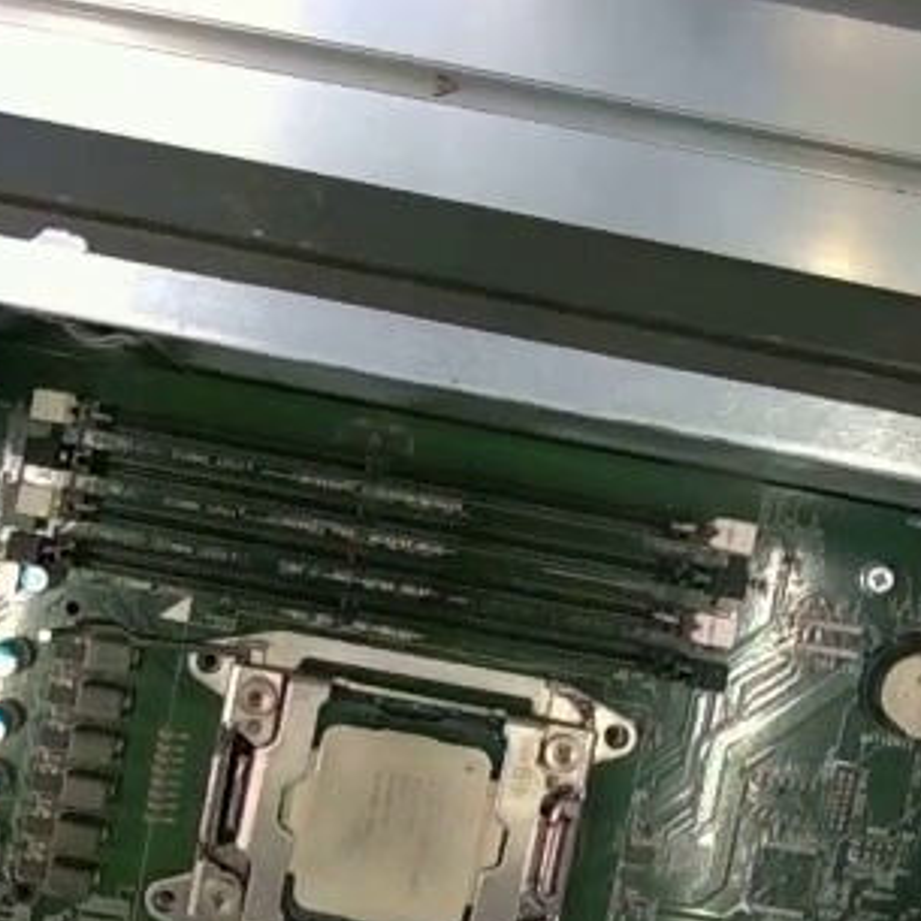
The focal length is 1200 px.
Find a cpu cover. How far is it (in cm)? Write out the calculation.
Position in the image: (252, 816)
Edge pixels: (210, 784), (571, 853)
Apparent span = √((571 - 210)² + (853 - 784)²) = 368 px
Physical span ≈ 8.3 cm
Depth = focal length · physical span / apparent span = 1200 · 8.3 / 368 = 27.1 cm
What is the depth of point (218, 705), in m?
0.271
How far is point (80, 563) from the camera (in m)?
0.266
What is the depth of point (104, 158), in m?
0.118
